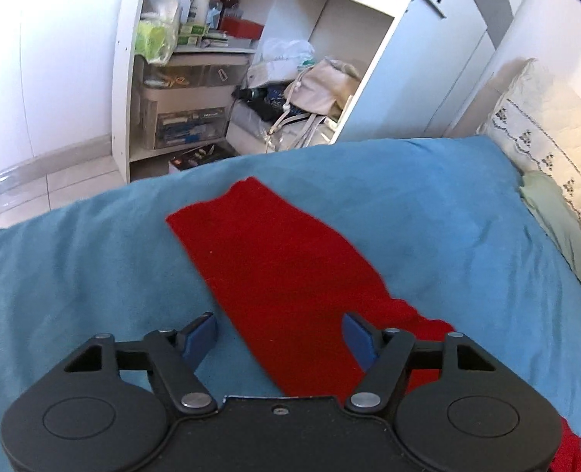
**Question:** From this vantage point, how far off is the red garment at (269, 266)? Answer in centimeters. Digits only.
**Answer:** 18.0

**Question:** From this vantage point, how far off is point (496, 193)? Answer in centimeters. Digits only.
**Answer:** 51.8

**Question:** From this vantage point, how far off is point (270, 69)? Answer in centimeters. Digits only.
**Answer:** 63.4

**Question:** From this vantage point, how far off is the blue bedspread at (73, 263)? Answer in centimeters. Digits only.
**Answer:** 13.3

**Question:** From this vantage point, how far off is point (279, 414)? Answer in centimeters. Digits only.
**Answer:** 5.4

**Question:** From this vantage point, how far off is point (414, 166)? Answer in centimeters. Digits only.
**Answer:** 36.9

